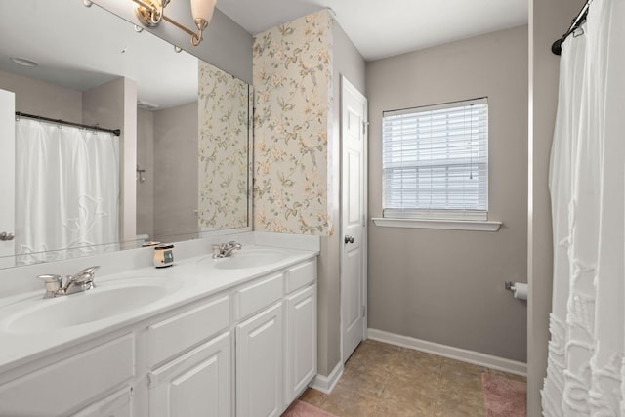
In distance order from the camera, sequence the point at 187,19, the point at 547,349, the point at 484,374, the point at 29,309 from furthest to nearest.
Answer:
1. the point at 484,374
2. the point at 187,19
3. the point at 547,349
4. the point at 29,309

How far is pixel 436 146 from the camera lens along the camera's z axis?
2359 millimetres

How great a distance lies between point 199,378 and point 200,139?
1.39 meters

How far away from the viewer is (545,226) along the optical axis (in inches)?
52.0

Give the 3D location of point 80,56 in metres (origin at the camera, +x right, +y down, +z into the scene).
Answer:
(-1.02, -0.67, 1.29)

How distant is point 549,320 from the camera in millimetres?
1316

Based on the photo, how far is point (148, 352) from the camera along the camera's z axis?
94cm

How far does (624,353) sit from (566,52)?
3.55 ft

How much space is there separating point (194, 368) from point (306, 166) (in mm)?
1301

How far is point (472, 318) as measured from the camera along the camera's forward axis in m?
2.26

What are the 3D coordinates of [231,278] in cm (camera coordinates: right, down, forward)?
(-36, 31, 129)

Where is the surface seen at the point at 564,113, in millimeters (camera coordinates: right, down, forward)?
(1020, -383, 1180)

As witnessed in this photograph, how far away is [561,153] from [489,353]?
168cm

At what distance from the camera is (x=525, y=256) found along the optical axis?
6.79ft

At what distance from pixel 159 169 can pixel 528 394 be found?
2.22m

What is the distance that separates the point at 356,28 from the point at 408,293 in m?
2.11

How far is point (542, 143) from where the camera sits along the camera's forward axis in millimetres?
1325

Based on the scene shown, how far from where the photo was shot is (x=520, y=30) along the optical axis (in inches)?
81.0

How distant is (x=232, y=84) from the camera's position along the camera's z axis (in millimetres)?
2025

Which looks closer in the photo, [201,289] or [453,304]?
[201,289]

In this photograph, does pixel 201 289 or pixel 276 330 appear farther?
pixel 276 330

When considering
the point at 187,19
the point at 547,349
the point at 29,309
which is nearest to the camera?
the point at 29,309

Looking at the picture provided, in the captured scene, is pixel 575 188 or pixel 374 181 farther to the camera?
pixel 374 181
